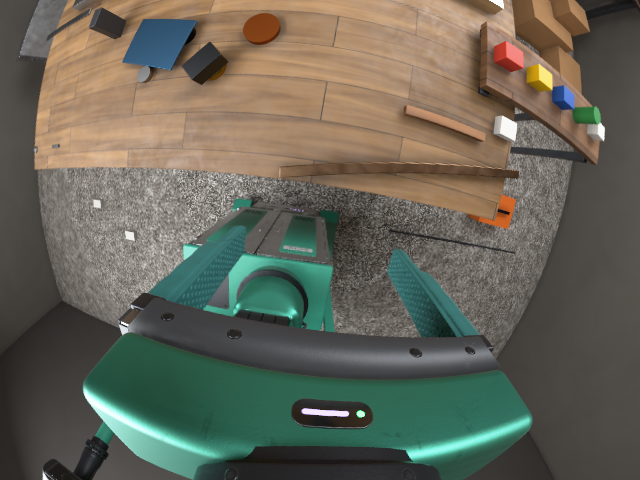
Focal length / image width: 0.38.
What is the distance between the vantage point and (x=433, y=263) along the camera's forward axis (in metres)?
1.454

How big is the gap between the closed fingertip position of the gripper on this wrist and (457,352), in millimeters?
149

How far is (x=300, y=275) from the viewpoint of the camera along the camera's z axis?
0.598 metres

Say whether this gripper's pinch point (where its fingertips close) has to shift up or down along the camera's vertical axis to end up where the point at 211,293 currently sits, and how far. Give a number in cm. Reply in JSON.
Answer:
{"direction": "down", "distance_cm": 2.4}

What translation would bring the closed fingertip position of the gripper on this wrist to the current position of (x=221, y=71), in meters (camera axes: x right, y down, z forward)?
(-0.215, -0.379, 0.206)

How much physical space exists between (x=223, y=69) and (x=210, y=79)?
37 millimetres

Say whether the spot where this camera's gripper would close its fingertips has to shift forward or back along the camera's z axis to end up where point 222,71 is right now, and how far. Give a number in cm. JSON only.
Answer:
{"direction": "forward", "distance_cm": 20.9}

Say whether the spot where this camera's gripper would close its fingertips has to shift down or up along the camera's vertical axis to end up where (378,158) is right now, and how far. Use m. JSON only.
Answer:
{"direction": "up", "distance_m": 0.187}

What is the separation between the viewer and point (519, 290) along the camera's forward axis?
5.140ft

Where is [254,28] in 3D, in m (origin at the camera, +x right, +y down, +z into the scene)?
(-0.144, -0.466, 0.379)

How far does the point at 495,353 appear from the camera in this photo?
182.0 cm

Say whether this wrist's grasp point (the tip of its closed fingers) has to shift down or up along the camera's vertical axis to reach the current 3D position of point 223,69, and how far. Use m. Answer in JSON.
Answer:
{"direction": "up", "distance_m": 0.386}

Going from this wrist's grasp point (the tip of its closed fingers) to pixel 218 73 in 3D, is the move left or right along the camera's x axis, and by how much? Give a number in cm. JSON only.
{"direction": "left", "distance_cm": 22.2}

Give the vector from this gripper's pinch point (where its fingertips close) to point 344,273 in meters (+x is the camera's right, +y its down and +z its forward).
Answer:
(0.150, 0.195, 1.256)

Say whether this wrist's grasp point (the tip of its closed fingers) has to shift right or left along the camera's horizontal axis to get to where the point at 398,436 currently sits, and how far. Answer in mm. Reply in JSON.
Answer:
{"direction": "right", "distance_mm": 19}

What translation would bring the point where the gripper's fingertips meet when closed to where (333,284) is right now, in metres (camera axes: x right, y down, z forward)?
(0.085, 0.267, 1.281)

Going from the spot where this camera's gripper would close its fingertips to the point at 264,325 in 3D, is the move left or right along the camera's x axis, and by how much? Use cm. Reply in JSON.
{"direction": "left", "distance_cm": 1.7}

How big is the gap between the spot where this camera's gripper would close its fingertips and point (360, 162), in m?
0.334
